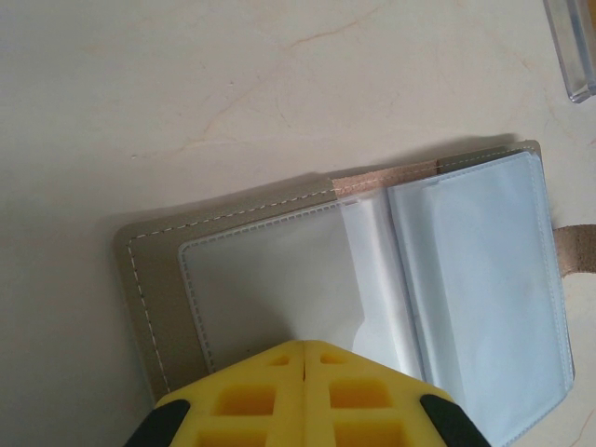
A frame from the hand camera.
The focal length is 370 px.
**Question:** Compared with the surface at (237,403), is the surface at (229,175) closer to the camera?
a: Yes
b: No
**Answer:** b

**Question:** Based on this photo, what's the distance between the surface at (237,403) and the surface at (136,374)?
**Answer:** 2.8 cm

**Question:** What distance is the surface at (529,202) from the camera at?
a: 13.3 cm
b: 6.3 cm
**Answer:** a

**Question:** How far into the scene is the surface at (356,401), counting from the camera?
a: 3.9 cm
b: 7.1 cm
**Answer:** b

